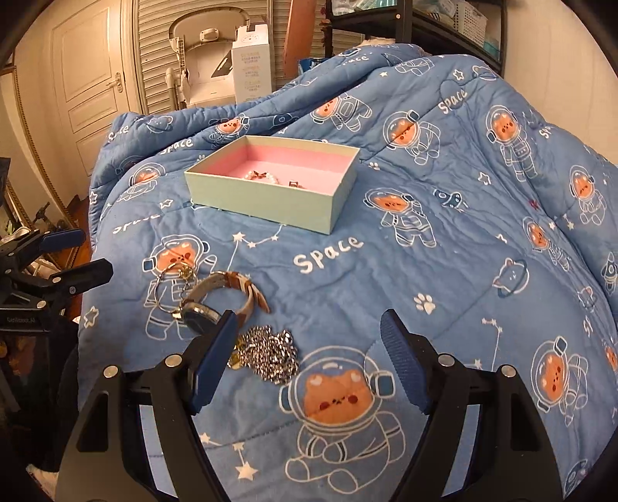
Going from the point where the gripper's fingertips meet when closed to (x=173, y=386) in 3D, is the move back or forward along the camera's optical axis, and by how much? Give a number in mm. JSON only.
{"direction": "back", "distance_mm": 72}

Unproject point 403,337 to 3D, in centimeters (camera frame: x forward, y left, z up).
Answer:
(8.7, -3.9, -3.6)

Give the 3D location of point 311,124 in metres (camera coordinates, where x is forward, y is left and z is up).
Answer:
(0.401, -0.006, 0.234)

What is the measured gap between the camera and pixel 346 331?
176 mm

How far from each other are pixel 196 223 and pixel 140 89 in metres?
1.526

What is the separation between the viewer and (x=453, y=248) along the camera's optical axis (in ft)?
0.778

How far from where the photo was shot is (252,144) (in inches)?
14.66

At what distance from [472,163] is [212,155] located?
1.388 ft

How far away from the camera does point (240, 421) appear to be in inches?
4.77

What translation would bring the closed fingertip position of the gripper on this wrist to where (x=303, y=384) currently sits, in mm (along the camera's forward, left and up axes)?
(16, 4, -57)

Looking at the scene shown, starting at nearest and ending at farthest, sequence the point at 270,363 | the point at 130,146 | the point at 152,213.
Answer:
1. the point at 270,363
2. the point at 152,213
3. the point at 130,146

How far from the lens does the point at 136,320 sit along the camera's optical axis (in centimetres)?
16.3

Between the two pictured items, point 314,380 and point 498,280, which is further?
point 498,280

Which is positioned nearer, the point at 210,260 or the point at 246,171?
the point at 210,260

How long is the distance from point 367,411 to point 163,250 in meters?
0.250

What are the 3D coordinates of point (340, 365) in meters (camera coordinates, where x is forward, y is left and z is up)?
(0.156, -0.023, -0.084)

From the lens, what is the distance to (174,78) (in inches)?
37.02

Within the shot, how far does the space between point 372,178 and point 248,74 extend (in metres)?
0.537

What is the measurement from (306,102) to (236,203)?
0.288m

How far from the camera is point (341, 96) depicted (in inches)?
14.47

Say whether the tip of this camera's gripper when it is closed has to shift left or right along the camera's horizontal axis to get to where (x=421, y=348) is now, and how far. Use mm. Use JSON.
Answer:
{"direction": "right", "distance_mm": 42}

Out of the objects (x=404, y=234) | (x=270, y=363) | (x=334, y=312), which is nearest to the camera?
(x=270, y=363)

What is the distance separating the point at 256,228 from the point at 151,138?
13.33 inches

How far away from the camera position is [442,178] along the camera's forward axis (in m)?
0.335

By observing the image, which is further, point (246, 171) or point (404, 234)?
point (246, 171)

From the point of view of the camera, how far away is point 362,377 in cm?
15.0

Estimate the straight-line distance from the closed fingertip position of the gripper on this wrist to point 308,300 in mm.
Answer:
65
